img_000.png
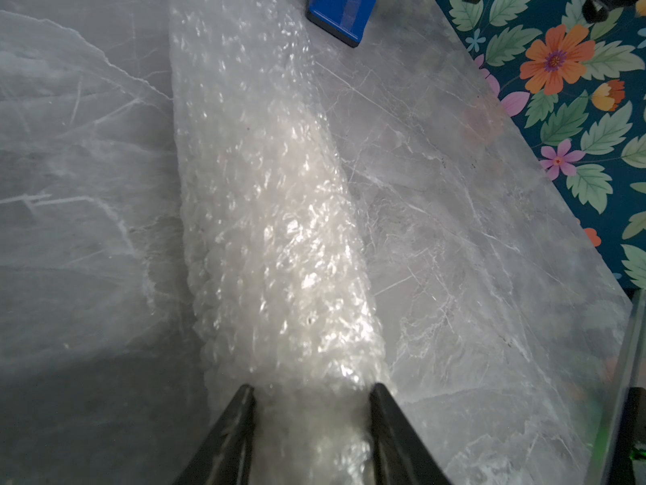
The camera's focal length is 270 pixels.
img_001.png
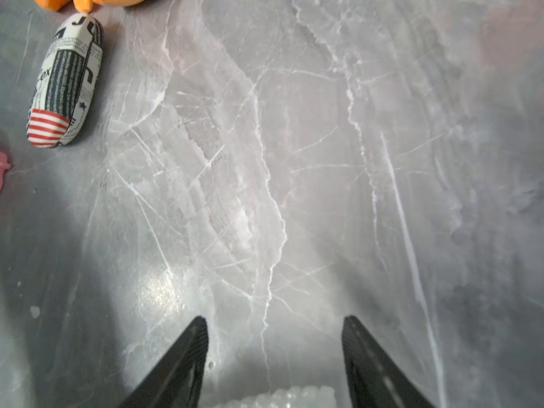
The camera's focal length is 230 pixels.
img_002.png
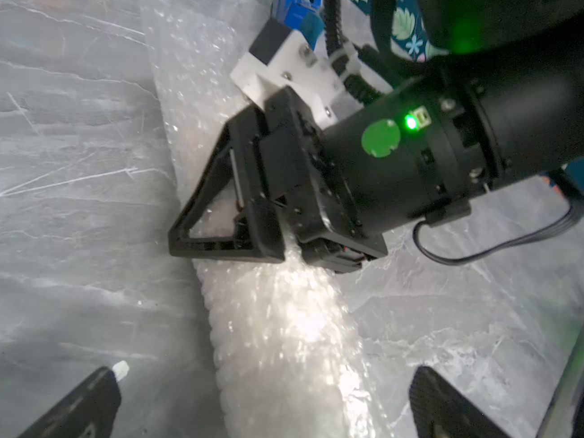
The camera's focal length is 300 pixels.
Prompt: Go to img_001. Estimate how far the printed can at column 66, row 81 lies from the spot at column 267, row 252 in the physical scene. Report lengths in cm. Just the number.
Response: 27.4

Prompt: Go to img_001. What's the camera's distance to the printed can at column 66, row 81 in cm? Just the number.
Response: 23.6

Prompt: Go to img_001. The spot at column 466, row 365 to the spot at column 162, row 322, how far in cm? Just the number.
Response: 21.5

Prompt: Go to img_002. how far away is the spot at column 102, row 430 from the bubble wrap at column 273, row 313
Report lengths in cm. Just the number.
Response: 7.2

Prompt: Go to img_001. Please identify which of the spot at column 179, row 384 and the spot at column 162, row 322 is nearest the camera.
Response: spot at column 179, row 384

